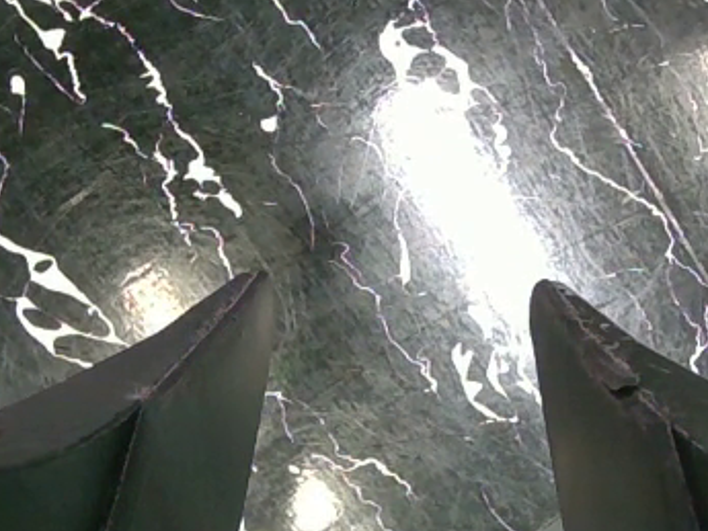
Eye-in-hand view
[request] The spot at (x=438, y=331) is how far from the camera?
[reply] It's 314 mm away.
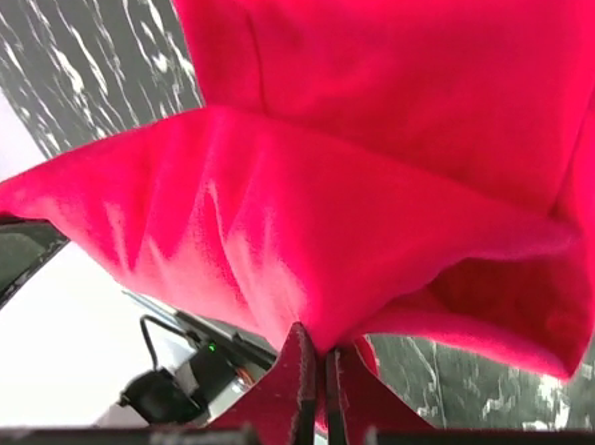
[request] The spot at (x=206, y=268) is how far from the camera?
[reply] It's 184 mm away.
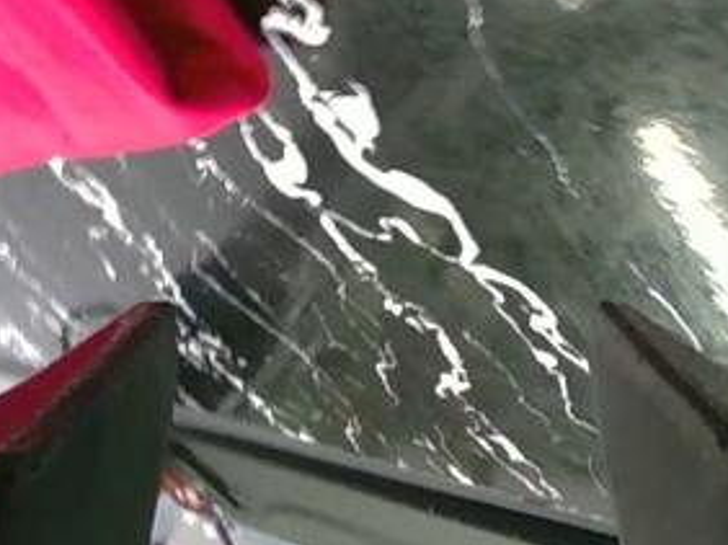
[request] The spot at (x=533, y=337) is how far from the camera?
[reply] It's 292 mm away.
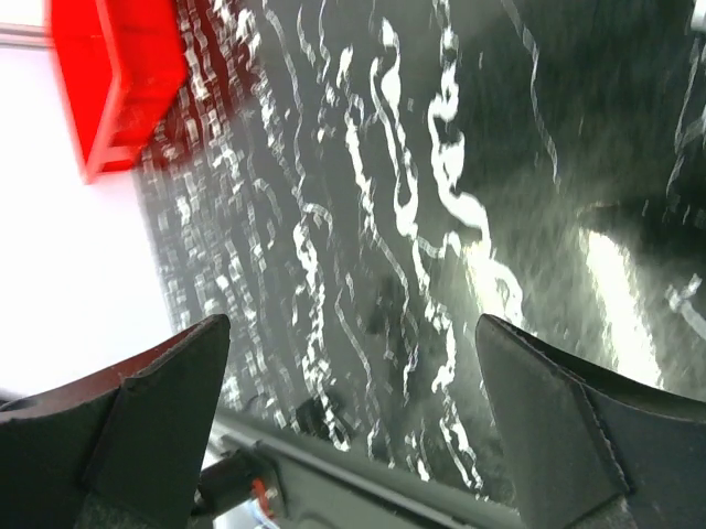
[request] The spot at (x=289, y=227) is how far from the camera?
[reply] It's 379 mm away.
